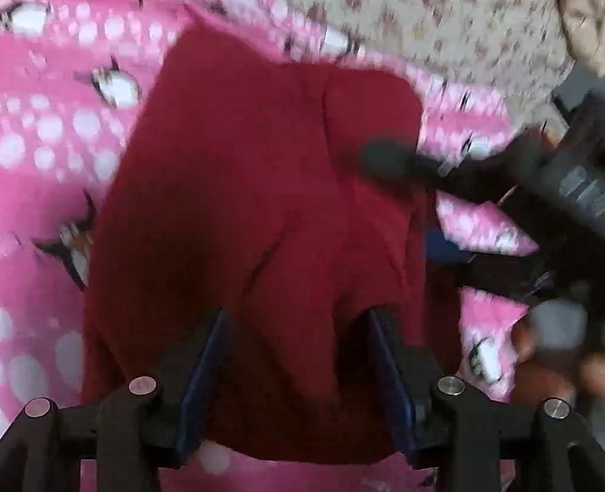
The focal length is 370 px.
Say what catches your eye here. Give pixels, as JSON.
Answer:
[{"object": "dark red garment", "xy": [253, 202]}]

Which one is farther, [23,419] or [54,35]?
[54,35]

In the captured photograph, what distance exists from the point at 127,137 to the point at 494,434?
0.23 m

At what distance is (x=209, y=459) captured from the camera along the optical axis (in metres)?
0.14

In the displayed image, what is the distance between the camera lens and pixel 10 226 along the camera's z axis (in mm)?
133

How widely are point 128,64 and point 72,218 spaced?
149 millimetres

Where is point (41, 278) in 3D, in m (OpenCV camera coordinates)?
(-0.116, 0.017, 0.134)

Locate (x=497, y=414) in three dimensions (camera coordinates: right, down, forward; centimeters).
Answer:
(4.3, 3.8, 6.7)

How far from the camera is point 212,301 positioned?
0.385ft

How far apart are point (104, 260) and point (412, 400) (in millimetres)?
106

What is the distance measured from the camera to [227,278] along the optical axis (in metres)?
0.12

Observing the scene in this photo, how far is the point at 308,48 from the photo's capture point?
35.5cm

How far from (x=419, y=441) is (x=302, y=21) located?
38.4cm

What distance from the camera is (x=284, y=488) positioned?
0.15m

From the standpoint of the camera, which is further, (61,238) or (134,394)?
(61,238)

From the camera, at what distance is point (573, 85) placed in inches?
27.25

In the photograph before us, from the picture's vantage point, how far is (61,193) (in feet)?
0.52

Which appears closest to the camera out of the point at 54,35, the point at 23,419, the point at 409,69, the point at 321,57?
the point at 23,419
